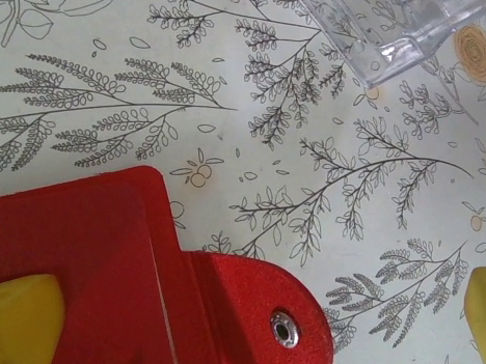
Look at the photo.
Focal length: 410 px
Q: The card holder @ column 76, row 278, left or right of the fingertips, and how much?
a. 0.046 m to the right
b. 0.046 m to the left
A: b. 0.046 m to the left
